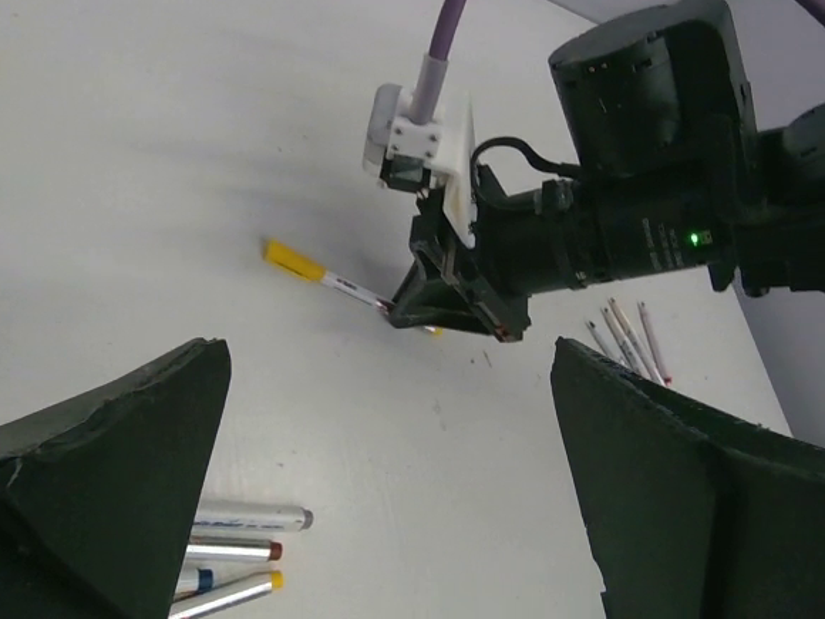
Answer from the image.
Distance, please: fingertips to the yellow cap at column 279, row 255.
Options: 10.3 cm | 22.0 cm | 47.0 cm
22.0 cm
